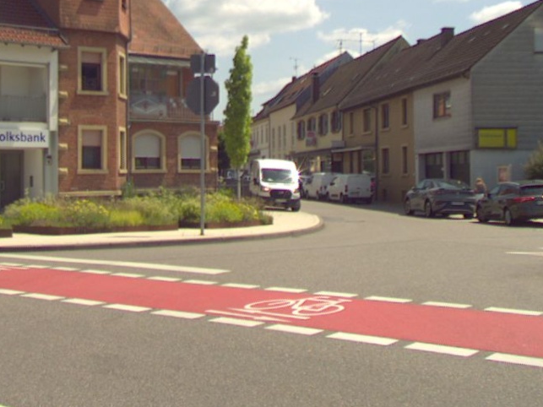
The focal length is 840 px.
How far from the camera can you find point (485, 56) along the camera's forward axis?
41.5 meters

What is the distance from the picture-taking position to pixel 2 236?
1870 cm

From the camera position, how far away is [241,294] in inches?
403

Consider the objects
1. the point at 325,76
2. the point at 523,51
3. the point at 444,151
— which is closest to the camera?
the point at 523,51

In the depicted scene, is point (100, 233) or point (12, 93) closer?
point (100, 233)

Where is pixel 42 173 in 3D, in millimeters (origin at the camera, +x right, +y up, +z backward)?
(-8140, 1000, -29195)

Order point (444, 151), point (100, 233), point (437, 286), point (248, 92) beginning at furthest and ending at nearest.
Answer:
point (444, 151) > point (248, 92) > point (100, 233) > point (437, 286)

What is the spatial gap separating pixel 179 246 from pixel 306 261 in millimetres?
4342

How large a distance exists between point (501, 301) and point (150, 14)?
31592 mm

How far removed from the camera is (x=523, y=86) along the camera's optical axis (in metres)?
41.9

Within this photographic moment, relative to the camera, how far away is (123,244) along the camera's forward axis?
17323mm

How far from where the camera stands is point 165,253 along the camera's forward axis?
16.5m

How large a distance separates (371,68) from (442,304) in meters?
55.7

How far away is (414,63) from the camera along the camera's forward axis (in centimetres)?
5560

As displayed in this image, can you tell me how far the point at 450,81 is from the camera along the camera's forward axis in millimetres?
43445

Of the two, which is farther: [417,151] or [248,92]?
[417,151]

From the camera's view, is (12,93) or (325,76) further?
(325,76)

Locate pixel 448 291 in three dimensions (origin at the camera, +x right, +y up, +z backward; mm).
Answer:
(2055, -1014, -10631)

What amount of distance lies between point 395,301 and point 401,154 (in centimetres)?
4217

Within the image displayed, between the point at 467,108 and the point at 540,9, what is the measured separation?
5639 millimetres

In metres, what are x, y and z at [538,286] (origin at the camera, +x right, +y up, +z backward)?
(3.27, -0.99, -11.38)

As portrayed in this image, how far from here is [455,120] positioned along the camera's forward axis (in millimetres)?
43177

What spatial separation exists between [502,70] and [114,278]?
33.3 metres
